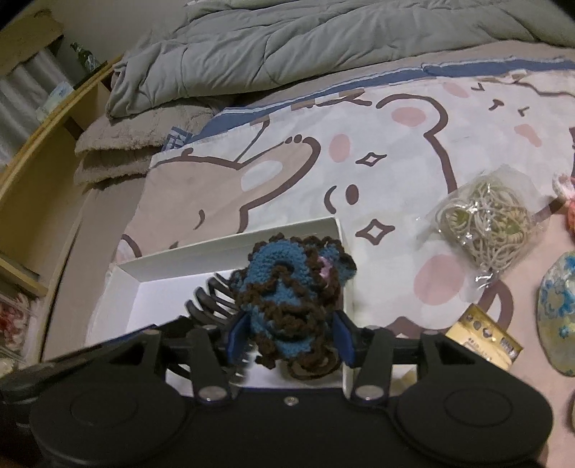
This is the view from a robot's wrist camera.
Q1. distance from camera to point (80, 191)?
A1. Roughly 0.731 metres.

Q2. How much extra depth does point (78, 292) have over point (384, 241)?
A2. Roughly 0.211 metres.

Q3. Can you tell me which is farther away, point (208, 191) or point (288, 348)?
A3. Point (208, 191).

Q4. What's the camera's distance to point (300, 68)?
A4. Roughly 0.474 metres.

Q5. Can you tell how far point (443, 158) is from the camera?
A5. Roughly 0.247 metres.

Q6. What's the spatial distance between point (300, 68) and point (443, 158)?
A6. Roughly 0.393 metres.

